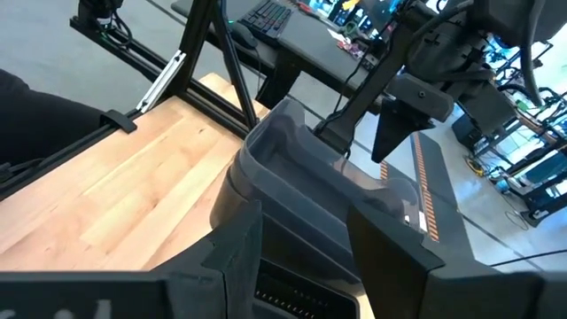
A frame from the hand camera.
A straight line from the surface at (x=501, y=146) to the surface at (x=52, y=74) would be 6.00 m long.
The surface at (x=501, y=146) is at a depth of 4.89 m.
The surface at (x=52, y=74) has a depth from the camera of 1.44 m.
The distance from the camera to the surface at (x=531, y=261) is 3.27 m.
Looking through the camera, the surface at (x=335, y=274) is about 0.27 m away.
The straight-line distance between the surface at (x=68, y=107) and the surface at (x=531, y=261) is 4.43 m.
